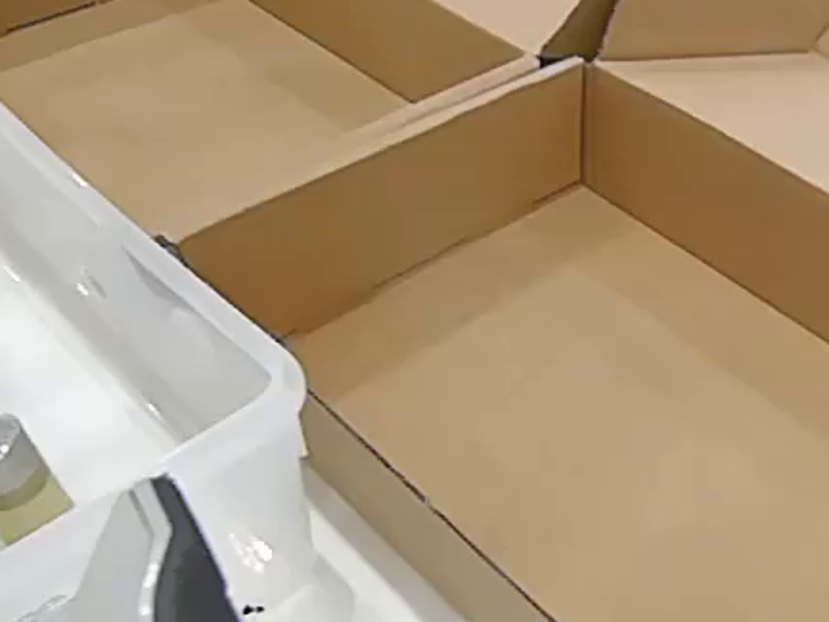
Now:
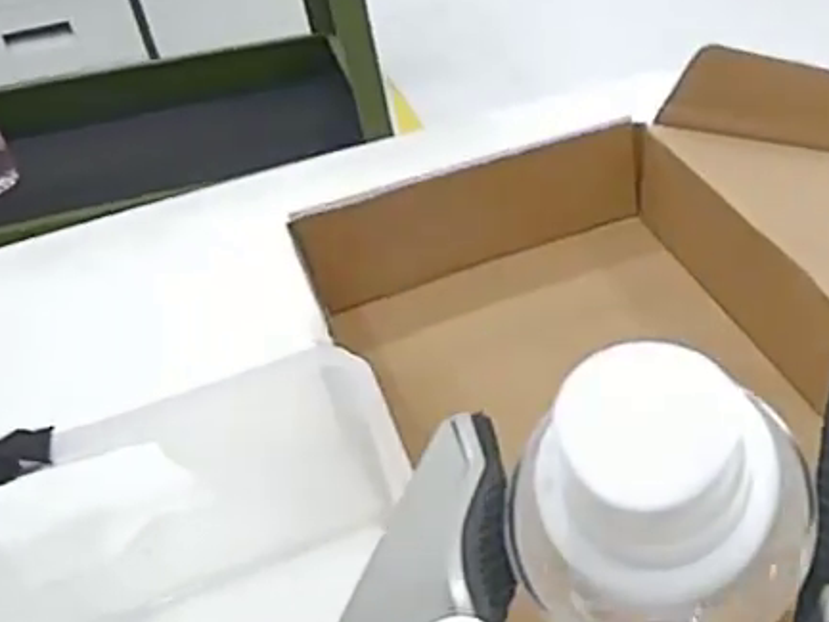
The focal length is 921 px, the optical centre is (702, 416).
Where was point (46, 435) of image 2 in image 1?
out of view
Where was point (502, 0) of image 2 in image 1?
out of view
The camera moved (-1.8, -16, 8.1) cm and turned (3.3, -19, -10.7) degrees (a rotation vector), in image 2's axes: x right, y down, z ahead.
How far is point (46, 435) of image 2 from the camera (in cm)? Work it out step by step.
Match in image 1: out of view, so can't triangulate
Depth by eye ≈ 32.7 cm
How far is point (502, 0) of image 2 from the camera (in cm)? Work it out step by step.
Match in image 1: out of view, so can't triangulate
Depth by eye ≈ 231.4 cm
